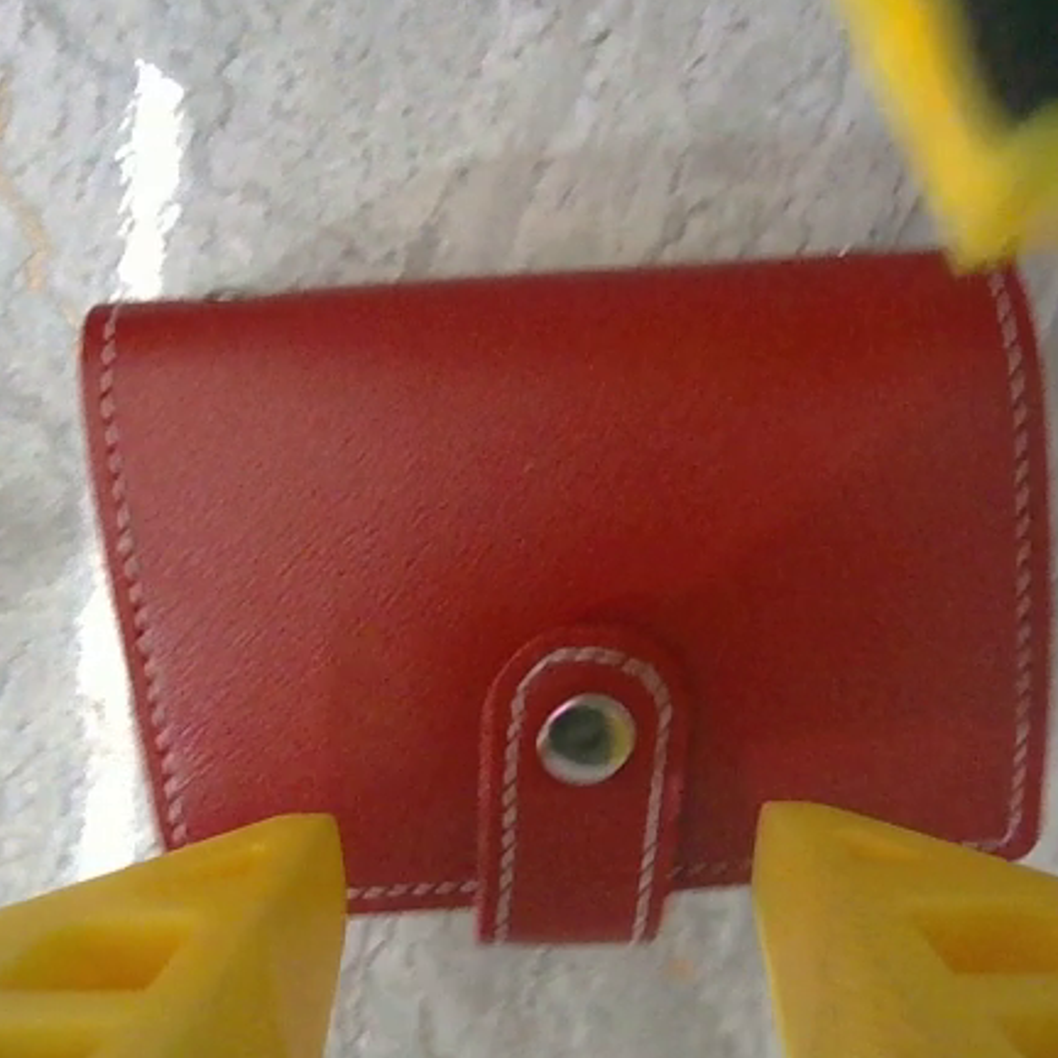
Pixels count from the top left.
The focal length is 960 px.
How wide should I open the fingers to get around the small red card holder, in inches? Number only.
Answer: 4.1
